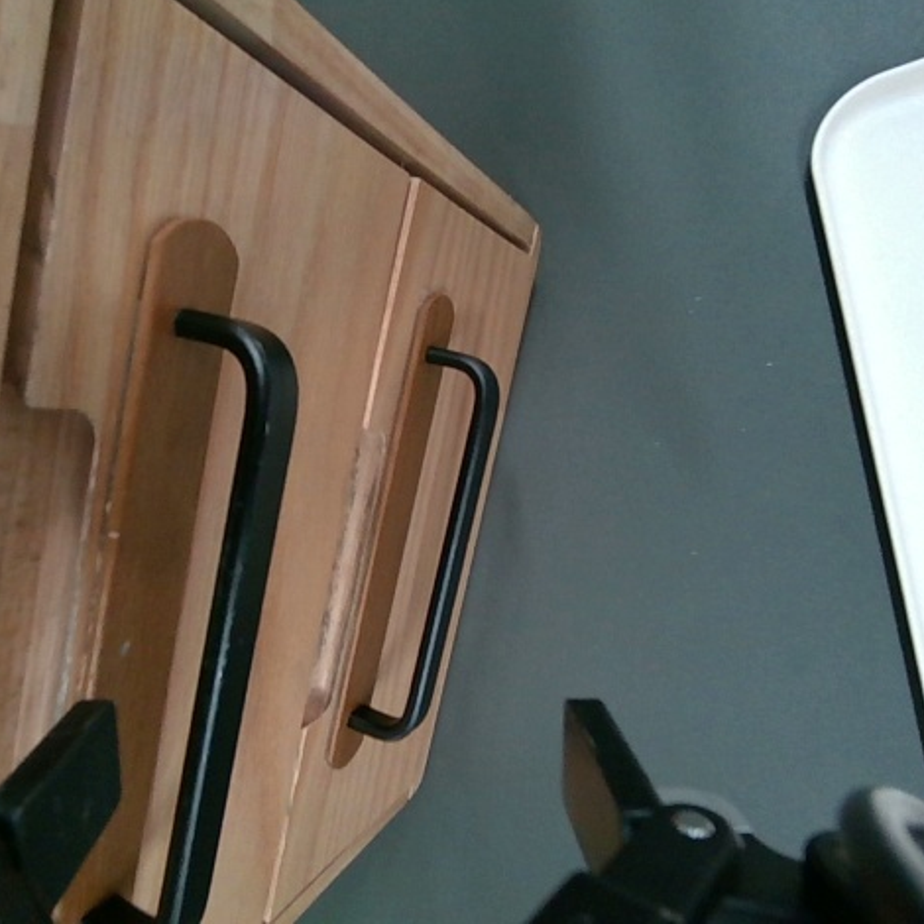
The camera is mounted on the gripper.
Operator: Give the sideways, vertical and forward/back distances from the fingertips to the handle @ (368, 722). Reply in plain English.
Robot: The end effector reaches the handle @ (368, 722) with its fingertips after moving 3 millimeters to the right, 85 millimeters down and 163 millimeters forward.
